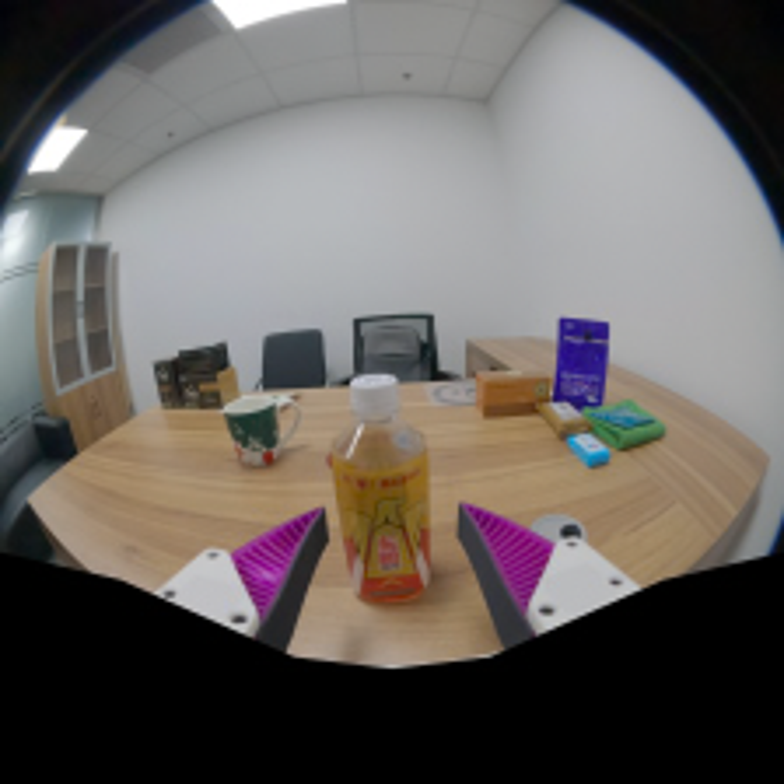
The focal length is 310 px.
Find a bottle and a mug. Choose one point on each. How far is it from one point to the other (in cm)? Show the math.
Bottle: pixel (379, 463), depth ≈ 17.5 cm
Mug: pixel (253, 425), depth ≈ 41.2 cm
Gap in the image plane ≈ 19.6 cm
Depth gap = 41.2 − 17.5 = 23.7 cm
Straight-line distance = √(gap in the image plane² + depth gap²) = √(19.6² + 23.7²) = 30.8 cm
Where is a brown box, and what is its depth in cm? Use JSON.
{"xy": [498, 393], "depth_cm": 56.7}
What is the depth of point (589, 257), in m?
0.990
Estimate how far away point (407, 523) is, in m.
0.185
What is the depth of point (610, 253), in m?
0.848
